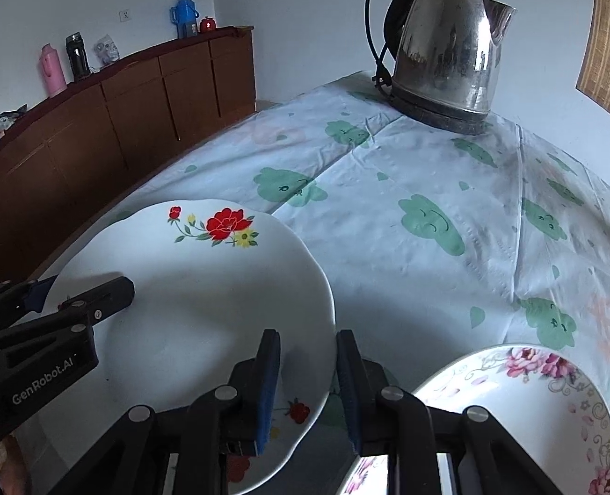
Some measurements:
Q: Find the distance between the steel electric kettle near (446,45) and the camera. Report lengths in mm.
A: Maybe 273 millimeters.
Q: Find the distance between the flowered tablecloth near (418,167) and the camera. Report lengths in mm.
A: Maybe 260 millimeters.
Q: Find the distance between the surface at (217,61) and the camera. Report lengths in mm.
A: Maybe 1637 millimeters.
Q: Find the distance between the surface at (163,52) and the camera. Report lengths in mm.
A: Maybe 1289 millimeters.
